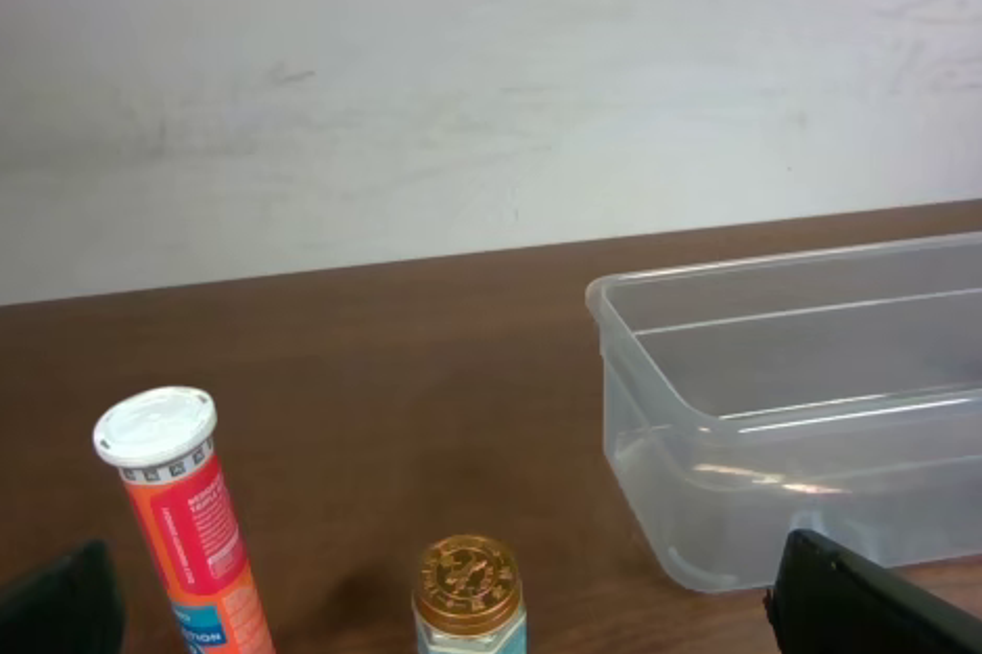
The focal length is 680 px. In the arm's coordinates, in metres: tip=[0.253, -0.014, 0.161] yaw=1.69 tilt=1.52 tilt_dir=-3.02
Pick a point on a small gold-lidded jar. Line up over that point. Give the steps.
Small gold-lidded jar: at (466, 584)
Spot straight below the gripper: below the picture
Error right in the picture ≈ -0.001 m
Error up in the picture ≈ 0.102 m
Picture right, in the arm's axes = (cos(yaw), sin(yaw)) = (cos(1.69), sin(1.69)) = (-0.119, 0.993)
Picture up, in the arm's axes = (-sin(yaw), cos(yaw)) = (-0.993, -0.119)
Move = error right × picture right + error up × picture up = -0.001 × (-0.119, 0.993) + 0.102 × (-0.993, -0.119) = (-0.101, -0.013) m
Target = tip + move = (0.253, -0.014) + (-0.101, -0.013) = (0.152, -0.027) m
Distance to move = √((-0.101)² + (-0.013)²) = 0.102 m
Lined up before the move (within 0.02 m)? 0.102 ≥ 0.02, so no
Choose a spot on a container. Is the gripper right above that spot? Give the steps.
Container: at (937, 452)
Spot straight below the gripper: below the picture
Error right in the picture ≈ 0.189 m
Error up in the picture ≈ 0.145 m
Picture right, in the arm's axes = (cos(yaw), sin(yaw)) = (cos(1.69), sin(1.69)) = (-0.119, 0.993)
Picture up, in the arm's axes = (-sin(yaw), cos(yaw)) = (-0.993, -0.119)
Move = error right × picture right + error up × picture up = 0.189 × (-0.119, 0.993) + 0.145 × (-0.993, -0.119) = (-0.166, 0.170) m
Target = tip + move = (0.253, -0.014) + (-0.166, 0.170) = (0.087, 0.156) m
Distance to move = √((-0.166)² + 0.170²) = 0.238 m
Lined up (within 0.02 m)? 0.238 ≥ 0.02, so no
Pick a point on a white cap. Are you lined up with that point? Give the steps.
White cap: at (155, 425)
Spot straight below the gripper: below the picture
Error right in the picture ≈ -0.089 m
Error up in the picture ≈ 0.093 m
Picture right, in the arm's axes = (cos(yaw), sin(yaw)) = (cos(1.69), sin(1.69)) = (-0.119, 0.993)
Picture up, in the arm's axes = (-sin(yaw), cos(yaw)) = (-0.993, -0.119)
Move = error right × picture right + error up × picture up = -0.089 × (-0.119, 0.993) + 0.093 × (-0.993, -0.119) = (-0.082, -0.099) m
Target = tip + move = (0.253, -0.014) + (-0.082, -0.099) = (0.171, -0.113) m
Distance to move = √((-0.082)² + (-0.099)²) = 0.129 m
Lined up (within 0.02 m)? 0.129 ≥ 0.02, so no
